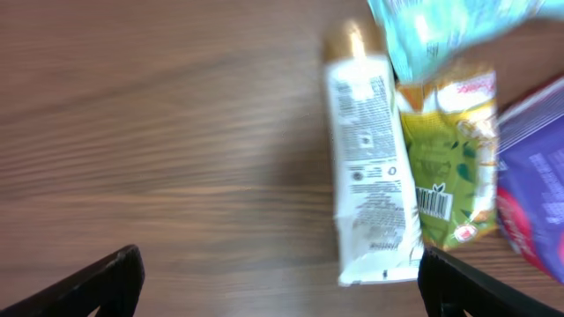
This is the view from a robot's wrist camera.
In this wrist-cam shot, is the pale green packet @ (x=434, y=27) on the left or the right side of the fingers?
Answer:
right
Looking through the wrist camera, do I go up or down to face the pale green packet @ (x=434, y=27) head-on?
Answer:
up
how much further forward from fingertips to the pale green packet @ (x=434, y=27)
Measure in cm.
Answer:
15.6
